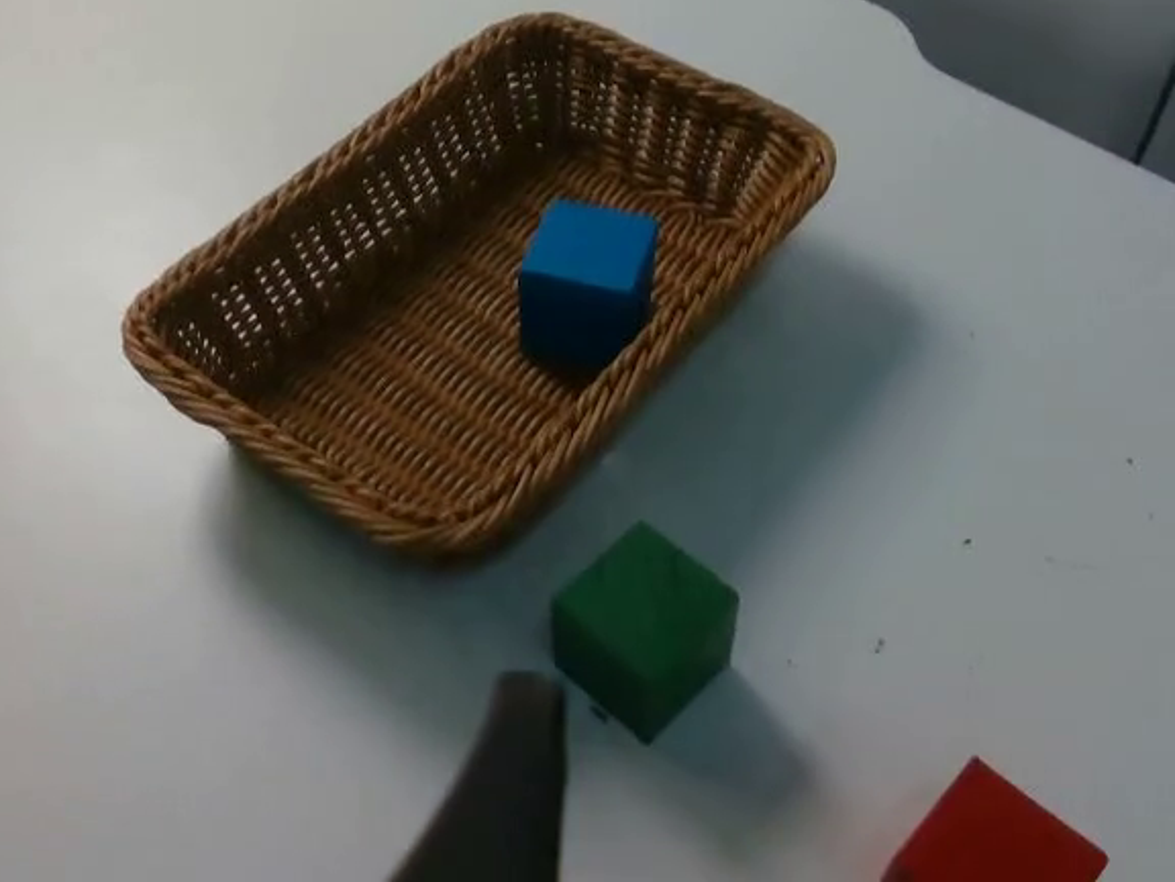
**Question:** Turn the image upside down: which of the blue cube seen at (588, 264) or the green cube seen at (641, 625) would now appear lower?
**Answer:** the blue cube

**Question:** If you could just squeeze the basket seen at (339, 331) through an opening, would the green cube seen at (641, 625) make it through that same opening?
**Answer:** yes

**Question:** Which would take more copies to span the length of a table: the green cube seen at (641, 625) or the basket seen at (339, 331)?
**Answer:** the green cube

**Question:** Plotting raw top-origin pixel (x, y) centers on a standard y-up chart, which point sits nearer the chart's top, the green cube seen at (641, 625) or the blue cube seen at (588, 264)?
**Answer:** the green cube

